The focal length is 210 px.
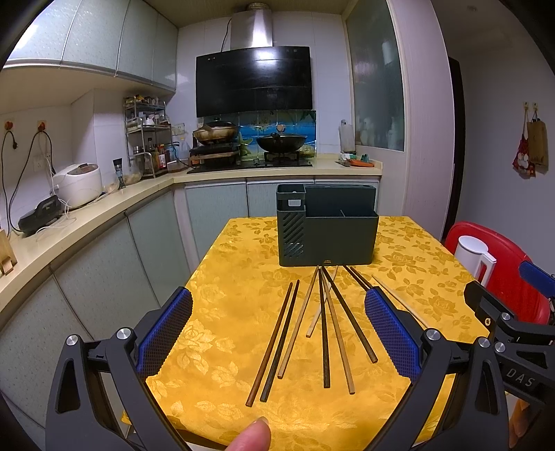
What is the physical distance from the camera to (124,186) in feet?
3.310

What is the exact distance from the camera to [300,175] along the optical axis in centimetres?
111.1

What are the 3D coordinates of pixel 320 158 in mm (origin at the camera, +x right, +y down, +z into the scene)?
(332, -554, 1554)

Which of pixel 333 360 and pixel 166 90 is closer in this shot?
pixel 333 360

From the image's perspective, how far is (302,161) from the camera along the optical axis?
4.371ft

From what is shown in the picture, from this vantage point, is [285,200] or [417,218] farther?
[417,218]

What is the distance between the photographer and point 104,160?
905 mm

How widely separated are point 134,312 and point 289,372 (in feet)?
2.646

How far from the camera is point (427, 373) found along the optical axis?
0.148 feet

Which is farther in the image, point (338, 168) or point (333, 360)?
point (338, 168)

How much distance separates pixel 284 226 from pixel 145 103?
4.672ft

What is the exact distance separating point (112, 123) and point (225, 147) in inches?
30.85

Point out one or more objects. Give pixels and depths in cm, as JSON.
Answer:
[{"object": "stove", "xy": [249, 163], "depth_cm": 130.2}, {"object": "yellow floral tablecloth", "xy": [235, 249], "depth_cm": 54.1}, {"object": "holder", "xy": [328, 231], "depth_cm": 42.0}, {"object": "L-shaped cream countertop", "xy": [104, 204], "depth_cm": 68.7}, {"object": "black range hood", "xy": [253, 81], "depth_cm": 124.3}, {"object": "chopsticks", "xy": [324, 329], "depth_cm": 29.4}]

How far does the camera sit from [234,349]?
0.879 ft

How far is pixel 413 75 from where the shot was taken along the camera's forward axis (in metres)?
0.618

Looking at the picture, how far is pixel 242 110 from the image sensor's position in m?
1.337

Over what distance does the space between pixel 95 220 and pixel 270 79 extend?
1.373 meters

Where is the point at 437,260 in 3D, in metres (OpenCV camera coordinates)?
(0.411, 0.076, 0.430)
